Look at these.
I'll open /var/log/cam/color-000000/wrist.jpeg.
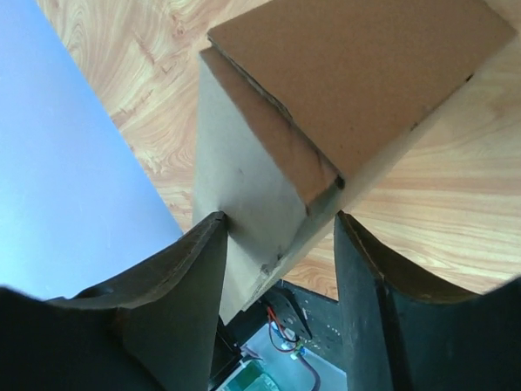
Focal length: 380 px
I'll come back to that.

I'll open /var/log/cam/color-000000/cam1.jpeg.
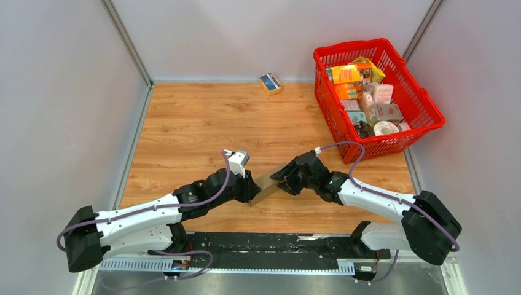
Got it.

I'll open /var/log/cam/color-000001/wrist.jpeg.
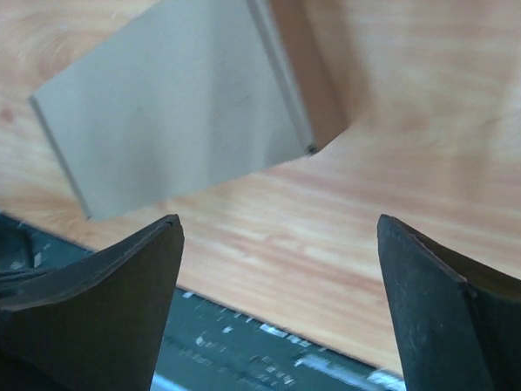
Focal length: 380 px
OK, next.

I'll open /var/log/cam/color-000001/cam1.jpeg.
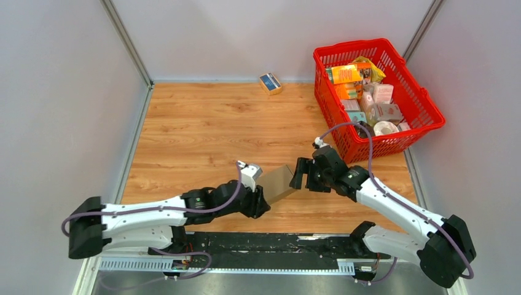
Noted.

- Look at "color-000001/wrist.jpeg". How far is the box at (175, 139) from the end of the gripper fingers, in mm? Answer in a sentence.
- It measures 81 mm.
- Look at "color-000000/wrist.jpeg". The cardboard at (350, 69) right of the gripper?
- yes
